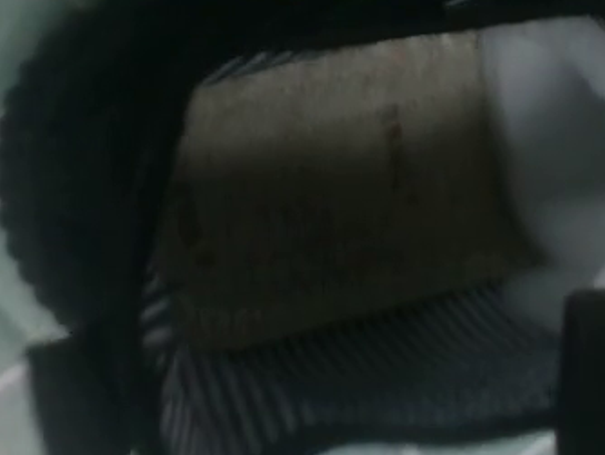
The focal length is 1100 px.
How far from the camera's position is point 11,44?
0.791 feet

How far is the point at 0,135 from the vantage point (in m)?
0.241

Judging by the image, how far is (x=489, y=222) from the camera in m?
0.236

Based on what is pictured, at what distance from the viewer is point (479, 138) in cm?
23.2

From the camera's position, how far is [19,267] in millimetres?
239

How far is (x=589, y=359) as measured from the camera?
0.099 metres

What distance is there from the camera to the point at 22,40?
0.791ft

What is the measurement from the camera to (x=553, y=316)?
8.76 inches
